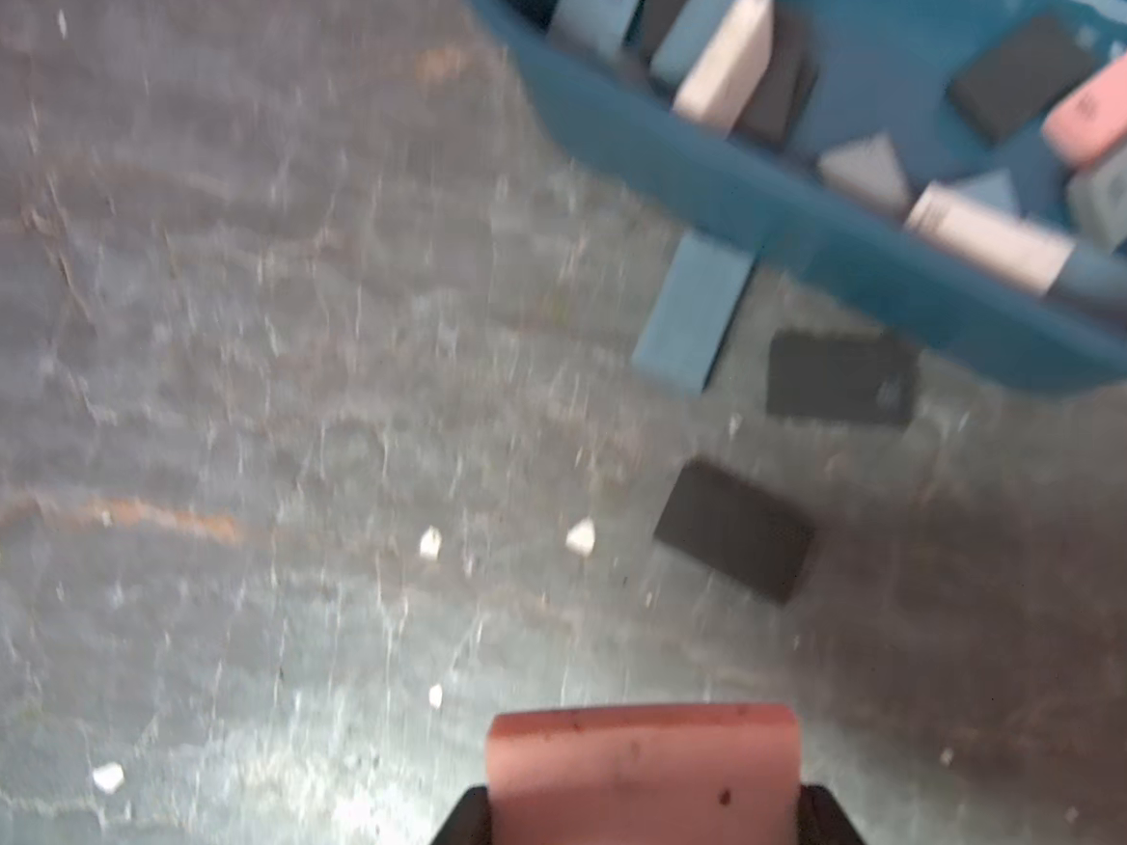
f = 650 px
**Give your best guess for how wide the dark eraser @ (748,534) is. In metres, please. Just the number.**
0.027

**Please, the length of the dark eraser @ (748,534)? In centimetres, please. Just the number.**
4.4

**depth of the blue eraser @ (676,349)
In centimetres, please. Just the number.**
20.6

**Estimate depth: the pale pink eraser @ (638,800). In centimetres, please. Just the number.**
9.0

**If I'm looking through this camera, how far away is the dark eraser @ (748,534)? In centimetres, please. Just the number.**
19.6

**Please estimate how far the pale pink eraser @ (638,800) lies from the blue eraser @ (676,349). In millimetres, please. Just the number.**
140

